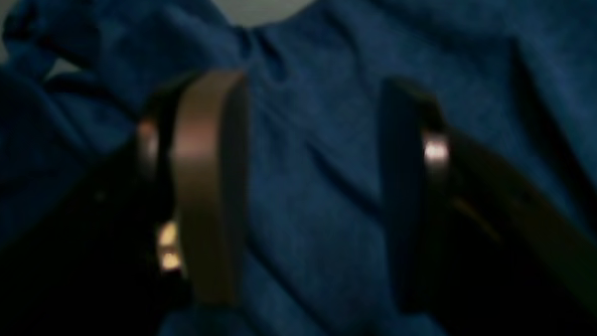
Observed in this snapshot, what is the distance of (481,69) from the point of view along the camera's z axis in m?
0.180

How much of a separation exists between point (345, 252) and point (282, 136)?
0.053 metres

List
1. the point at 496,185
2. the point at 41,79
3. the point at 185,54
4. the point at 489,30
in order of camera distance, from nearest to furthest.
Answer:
the point at 496,185 → the point at 489,30 → the point at 185,54 → the point at 41,79

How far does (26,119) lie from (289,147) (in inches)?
8.35

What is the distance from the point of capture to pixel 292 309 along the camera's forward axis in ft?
0.677

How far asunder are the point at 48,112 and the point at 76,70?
29 millimetres

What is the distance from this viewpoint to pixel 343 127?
0.208 meters

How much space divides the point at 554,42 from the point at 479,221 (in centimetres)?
11.0

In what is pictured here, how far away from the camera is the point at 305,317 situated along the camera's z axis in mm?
203

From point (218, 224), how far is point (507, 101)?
0.121 m

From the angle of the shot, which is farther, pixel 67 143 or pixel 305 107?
pixel 67 143

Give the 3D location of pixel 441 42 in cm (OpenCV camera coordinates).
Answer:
(5.0, -4.4, 19.0)

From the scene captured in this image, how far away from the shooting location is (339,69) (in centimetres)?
21.4

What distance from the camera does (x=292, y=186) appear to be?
0.214 m

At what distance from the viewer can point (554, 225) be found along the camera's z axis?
0.074 m

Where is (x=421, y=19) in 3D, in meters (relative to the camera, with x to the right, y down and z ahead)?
(0.045, -0.054, 0.196)

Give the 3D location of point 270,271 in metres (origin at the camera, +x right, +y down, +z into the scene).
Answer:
(-0.011, 0.039, 0.215)

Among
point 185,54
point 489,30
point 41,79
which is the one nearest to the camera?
point 489,30

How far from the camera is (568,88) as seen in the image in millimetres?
160

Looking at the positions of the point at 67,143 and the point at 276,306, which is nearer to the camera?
the point at 276,306

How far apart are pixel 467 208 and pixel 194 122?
4.4 centimetres

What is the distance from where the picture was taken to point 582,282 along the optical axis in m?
0.064
